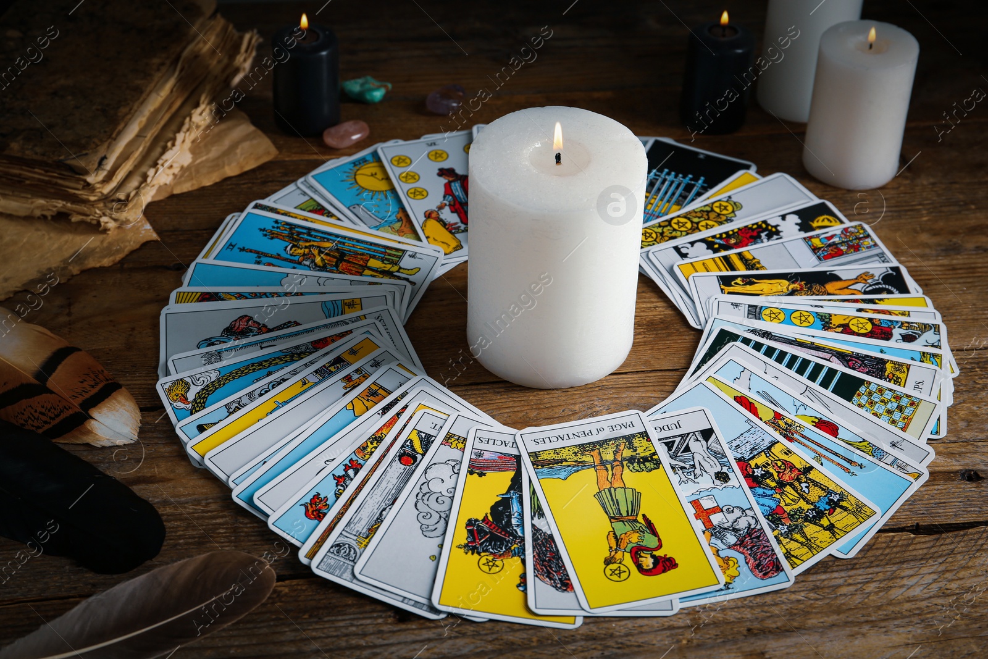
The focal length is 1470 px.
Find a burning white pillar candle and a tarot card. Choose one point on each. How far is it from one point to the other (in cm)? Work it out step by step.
Burning white pillar candle: pixel (553, 245), depth ≈ 71.4 cm
Tarot card: pixel (328, 451), depth ≈ 74.6 cm
Difference across the image ≈ 15.3 cm
Depth difference = 74.6 - 71.4 = 3.2 cm
Distance = √(difference across the image² + depth difference²) = √(15.3² + 3.2²) = 15.6 cm
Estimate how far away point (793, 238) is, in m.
0.878
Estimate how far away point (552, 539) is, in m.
0.709
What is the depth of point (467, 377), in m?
0.799
